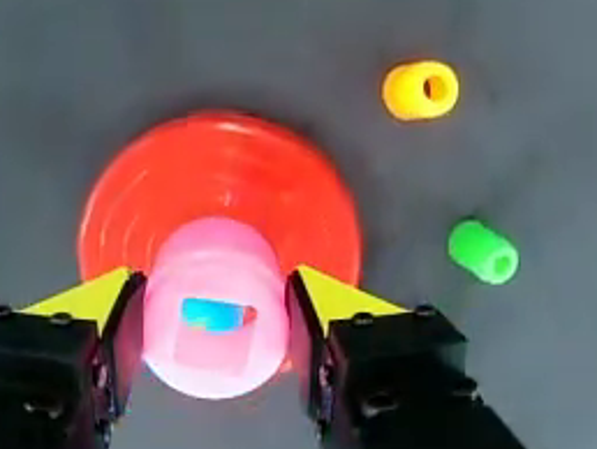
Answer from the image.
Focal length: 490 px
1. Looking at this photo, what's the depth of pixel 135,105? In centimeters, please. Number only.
28.0
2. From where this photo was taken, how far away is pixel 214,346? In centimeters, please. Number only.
10.5
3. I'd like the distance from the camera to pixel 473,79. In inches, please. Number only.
11.2
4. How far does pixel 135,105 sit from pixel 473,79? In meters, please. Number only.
0.211
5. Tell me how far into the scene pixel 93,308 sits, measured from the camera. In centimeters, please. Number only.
8.9
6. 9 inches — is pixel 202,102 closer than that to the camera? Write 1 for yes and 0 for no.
0
